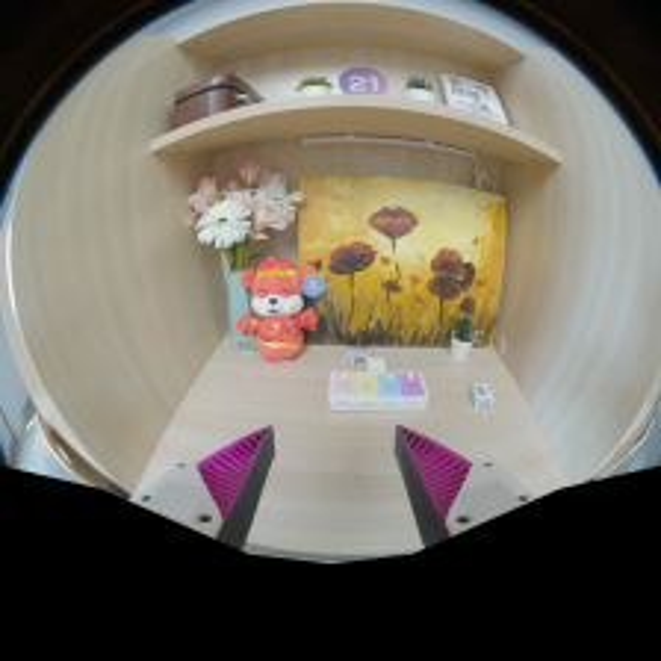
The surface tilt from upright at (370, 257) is 12 degrees.
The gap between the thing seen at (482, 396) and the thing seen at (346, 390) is 103 millimetres.
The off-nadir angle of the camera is 58 degrees.
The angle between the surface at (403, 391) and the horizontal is 5 degrees.
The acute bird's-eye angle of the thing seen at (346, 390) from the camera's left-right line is 3 degrees.
